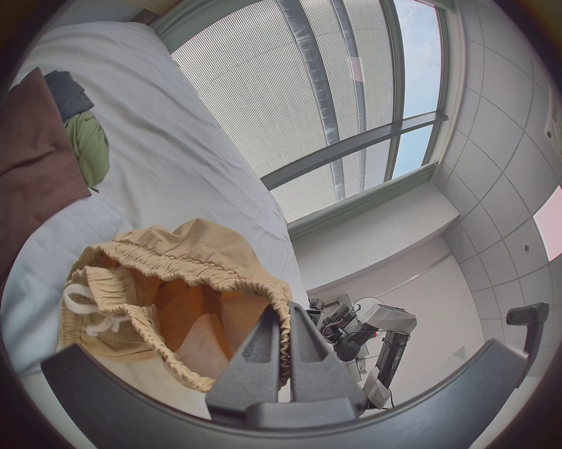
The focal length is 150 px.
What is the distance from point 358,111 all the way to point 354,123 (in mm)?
130

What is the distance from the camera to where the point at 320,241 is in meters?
2.198

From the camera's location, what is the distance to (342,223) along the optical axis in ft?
7.206

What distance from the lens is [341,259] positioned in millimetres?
1993

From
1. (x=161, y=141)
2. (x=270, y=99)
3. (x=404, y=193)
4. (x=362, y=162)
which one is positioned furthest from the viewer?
(x=404, y=193)

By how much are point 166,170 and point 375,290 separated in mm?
2891

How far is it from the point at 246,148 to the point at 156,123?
102.6 cm

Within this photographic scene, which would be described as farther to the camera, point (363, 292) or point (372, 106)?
point (363, 292)

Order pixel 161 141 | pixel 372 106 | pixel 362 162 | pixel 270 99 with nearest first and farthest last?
1. pixel 161 141
2. pixel 270 99
3. pixel 372 106
4. pixel 362 162

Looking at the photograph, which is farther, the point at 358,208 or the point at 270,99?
the point at 358,208

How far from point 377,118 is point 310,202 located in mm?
1259

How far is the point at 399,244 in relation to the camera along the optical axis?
1.763m

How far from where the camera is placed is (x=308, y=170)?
1451mm

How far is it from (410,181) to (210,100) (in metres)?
2.653

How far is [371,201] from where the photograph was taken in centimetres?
197.5

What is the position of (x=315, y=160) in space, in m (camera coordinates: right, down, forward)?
(0.347, -0.646, 1.421)

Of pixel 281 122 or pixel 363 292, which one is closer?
pixel 281 122

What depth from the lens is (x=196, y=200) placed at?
398 mm

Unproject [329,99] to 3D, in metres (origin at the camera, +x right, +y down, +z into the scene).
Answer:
(0.407, -1.059, 1.023)

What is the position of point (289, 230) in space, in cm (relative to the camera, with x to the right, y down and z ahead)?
(11.4, 7.5, 201.5)

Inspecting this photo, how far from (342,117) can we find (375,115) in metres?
0.415

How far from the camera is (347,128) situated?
4.211 ft

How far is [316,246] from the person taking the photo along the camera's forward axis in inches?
86.06
